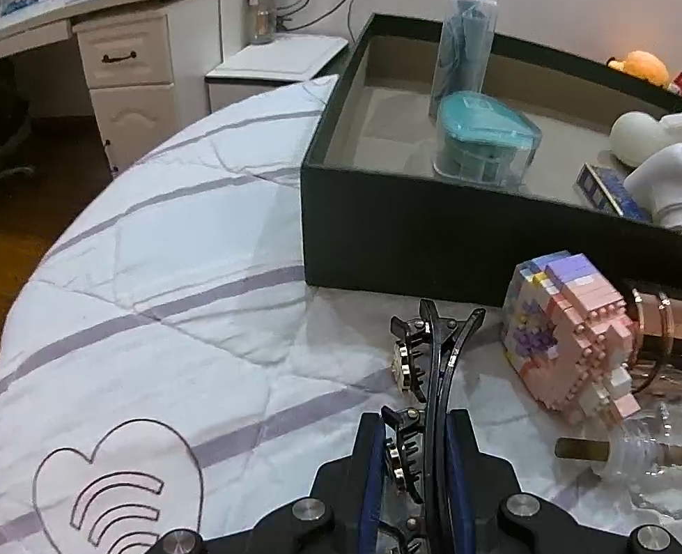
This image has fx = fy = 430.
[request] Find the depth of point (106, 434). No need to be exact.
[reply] 121 millimeters, roughly.
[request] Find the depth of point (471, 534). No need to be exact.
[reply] 63 millimeters, roughly.
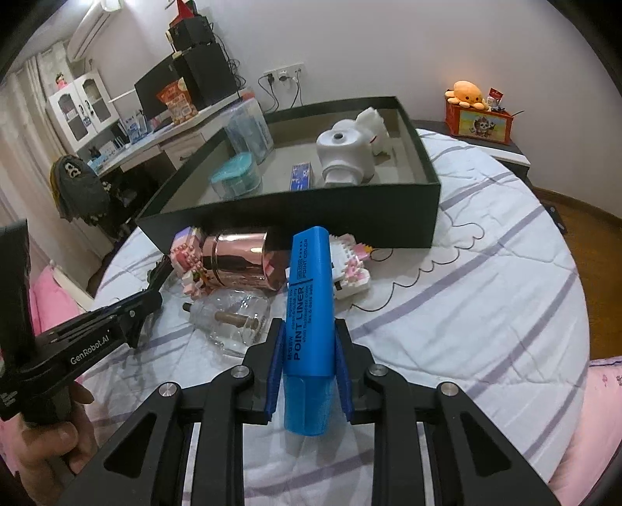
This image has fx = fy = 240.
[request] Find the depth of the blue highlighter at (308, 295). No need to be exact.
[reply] 107 millimeters, roughly.
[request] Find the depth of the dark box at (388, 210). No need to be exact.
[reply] 142 millimeters, roughly.
